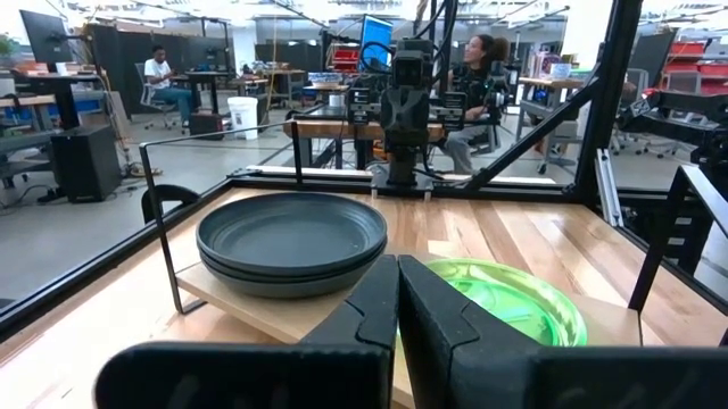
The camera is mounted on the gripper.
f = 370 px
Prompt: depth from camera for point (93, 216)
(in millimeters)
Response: The camera is 3015 millimeters from point (93, 216).

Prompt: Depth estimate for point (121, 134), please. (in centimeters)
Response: Close to 418.9 centimeters.

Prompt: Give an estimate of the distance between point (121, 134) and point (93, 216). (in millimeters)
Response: Close to 1590 millimeters.

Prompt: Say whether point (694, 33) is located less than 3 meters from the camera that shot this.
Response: No

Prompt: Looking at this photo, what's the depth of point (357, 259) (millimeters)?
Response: The camera is 355 millimeters from point (357, 259).

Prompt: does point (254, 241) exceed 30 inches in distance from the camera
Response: No

